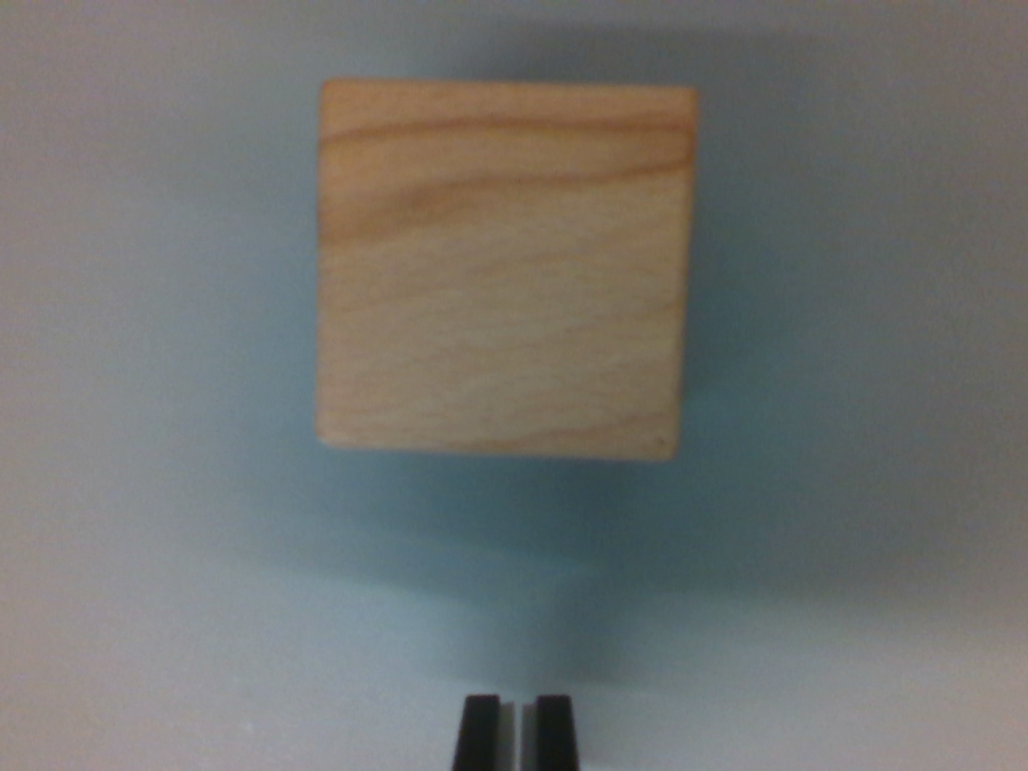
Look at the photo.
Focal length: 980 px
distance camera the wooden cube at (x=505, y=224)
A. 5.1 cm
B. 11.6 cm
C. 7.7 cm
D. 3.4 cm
B. 11.6 cm
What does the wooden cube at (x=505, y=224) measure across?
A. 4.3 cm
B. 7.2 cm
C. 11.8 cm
A. 4.3 cm
